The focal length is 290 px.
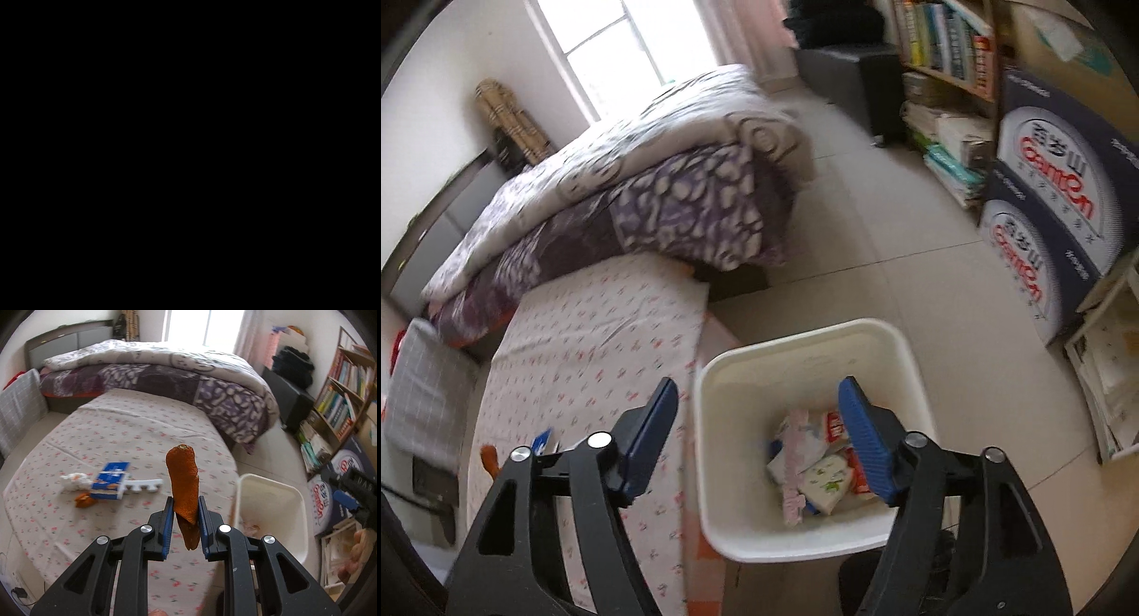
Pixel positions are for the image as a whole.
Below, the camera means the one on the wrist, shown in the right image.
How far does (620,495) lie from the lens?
0.059 meters

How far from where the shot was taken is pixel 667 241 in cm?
51.4

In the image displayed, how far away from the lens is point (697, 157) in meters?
0.460

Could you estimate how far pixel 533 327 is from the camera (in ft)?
1.569

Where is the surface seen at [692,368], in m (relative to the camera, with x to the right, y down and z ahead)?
(-0.078, 0.067, 0.327)

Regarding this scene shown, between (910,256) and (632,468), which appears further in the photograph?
(910,256)

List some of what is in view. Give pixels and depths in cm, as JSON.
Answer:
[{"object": "tiled floor", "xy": [902, 265], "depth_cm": 63.4}, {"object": "bin", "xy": [808, 360], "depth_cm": 33.4}]

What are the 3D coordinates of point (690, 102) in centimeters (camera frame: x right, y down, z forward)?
(-19.8, -58.8, 65.4)

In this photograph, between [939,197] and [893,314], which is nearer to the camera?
[893,314]

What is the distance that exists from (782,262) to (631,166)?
355mm

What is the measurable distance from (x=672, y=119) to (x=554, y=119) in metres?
2.514

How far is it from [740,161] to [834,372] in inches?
14.85

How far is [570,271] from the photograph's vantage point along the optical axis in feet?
1.789

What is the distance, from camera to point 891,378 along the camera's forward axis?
308 mm

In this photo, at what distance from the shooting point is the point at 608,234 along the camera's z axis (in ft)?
1.668

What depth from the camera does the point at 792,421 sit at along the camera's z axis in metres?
0.434

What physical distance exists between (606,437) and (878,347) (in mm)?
292

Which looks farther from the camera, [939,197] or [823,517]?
[939,197]
